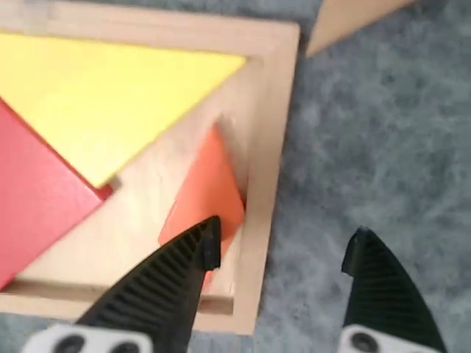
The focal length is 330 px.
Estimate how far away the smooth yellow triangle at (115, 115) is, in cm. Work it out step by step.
Physical size ≈ 4.5 cm
Edge pixels: (109, 178), (122, 44)
Size in the image = sqrt((122 - 109)^2 + (178 - 44)^2) = 135 px
Distance from the camera = focal length * physical size / size in the image = 330 * 4.5 / 135 = 11.0 cm
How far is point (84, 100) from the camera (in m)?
0.106
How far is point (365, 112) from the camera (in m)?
0.110
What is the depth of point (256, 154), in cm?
10.8
